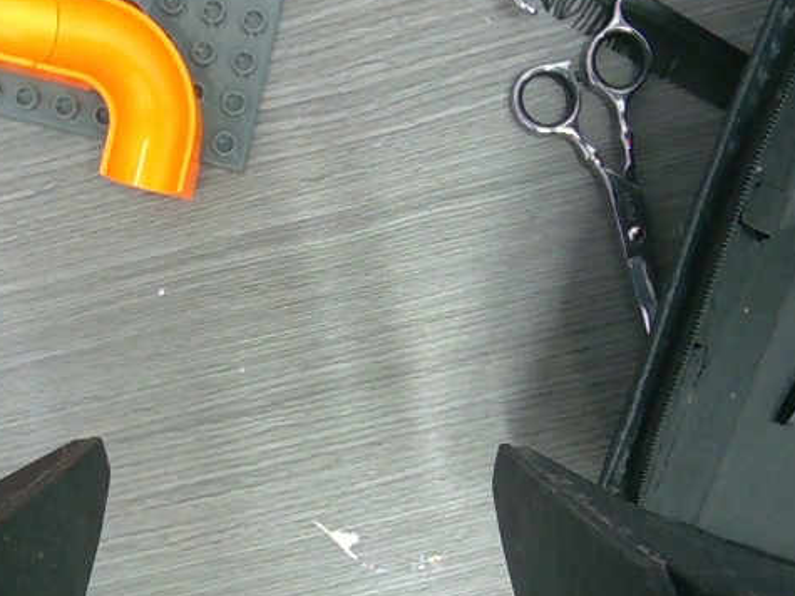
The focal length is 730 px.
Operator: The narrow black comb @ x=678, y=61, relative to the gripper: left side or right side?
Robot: right
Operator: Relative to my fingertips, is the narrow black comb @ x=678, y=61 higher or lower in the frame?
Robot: higher
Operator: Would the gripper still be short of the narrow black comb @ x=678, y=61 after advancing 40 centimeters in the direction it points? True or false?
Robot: false
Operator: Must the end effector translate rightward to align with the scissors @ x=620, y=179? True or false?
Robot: true
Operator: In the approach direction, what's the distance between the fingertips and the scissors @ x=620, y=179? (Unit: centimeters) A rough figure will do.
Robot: 15 centimeters
